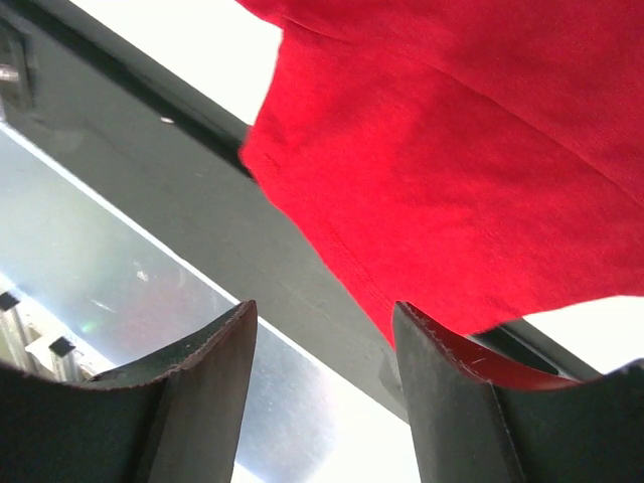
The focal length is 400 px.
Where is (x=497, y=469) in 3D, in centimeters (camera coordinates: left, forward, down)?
(-2.8, 6.1, 3.8)

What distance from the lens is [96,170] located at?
328 millimetres

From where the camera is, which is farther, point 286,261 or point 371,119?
point 286,261

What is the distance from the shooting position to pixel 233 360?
0.110m

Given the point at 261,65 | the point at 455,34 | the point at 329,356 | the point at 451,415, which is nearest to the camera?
the point at 451,415

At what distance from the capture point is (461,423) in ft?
0.249

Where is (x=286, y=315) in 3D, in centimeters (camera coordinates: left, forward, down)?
(3.5, 32.0, 6.1)

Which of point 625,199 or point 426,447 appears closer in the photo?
point 426,447

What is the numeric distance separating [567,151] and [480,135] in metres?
0.038

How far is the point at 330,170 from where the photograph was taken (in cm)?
22.2

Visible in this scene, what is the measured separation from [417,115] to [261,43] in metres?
0.097

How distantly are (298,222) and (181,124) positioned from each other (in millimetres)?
107

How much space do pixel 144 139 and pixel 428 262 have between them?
0.739 ft

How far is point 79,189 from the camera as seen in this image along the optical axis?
1.173ft

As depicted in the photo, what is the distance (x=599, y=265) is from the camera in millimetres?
182

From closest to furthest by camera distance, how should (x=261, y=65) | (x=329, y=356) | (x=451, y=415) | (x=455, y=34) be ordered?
(x=451, y=415), (x=455, y=34), (x=261, y=65), (x=329, y=356)

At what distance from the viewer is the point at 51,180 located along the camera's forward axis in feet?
1.222

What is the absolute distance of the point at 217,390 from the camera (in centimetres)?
9.5

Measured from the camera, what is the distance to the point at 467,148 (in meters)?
0.183

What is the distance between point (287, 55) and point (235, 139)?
0.079m

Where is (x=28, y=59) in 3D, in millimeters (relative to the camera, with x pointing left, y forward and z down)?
(235, 284, -145)

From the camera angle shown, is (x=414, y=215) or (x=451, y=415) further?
(x=414, y=215)

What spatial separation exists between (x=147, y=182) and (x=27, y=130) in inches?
5.99
